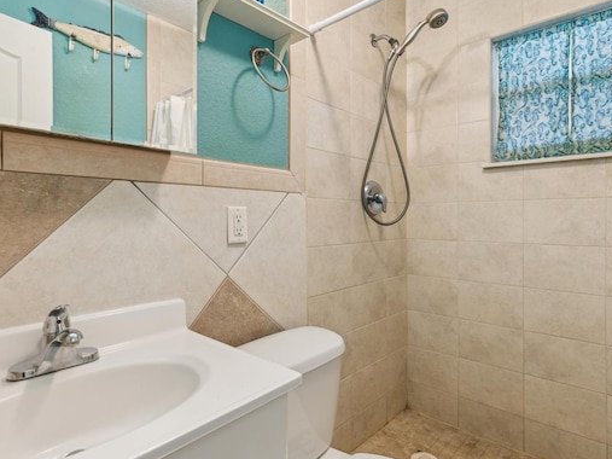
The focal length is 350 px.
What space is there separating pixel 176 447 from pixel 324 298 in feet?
3.41

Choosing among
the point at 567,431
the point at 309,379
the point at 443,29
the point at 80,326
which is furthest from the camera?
the point at 443,29

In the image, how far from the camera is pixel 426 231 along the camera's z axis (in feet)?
6.41

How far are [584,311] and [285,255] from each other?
1328mm

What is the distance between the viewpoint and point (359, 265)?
1714 mm

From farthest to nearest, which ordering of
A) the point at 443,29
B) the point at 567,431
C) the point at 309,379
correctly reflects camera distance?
the point at 443,29 > the point at 567,431 > the point at 309,379

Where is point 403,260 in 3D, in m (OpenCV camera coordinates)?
(0.57, 0.18, 2.02)

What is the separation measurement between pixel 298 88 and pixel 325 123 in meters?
0.20

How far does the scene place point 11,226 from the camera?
81cm

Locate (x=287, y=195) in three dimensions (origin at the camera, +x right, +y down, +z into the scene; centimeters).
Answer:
(-7, -13, 137)

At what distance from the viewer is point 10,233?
0.81 metres

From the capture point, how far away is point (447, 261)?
1879mm

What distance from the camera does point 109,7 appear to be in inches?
36.5

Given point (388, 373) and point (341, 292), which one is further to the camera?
point (388, 373)

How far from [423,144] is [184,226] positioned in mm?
1433

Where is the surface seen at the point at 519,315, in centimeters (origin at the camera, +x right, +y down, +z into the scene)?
(104, 42, 165)

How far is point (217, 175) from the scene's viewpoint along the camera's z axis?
3.78 ft

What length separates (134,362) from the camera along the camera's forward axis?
846mm

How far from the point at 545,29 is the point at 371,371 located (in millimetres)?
1859

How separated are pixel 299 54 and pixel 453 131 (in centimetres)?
93

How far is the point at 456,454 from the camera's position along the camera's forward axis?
1.67m

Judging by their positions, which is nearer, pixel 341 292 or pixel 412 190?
pixel 341 292

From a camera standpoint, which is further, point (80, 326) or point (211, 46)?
point (211, 46)
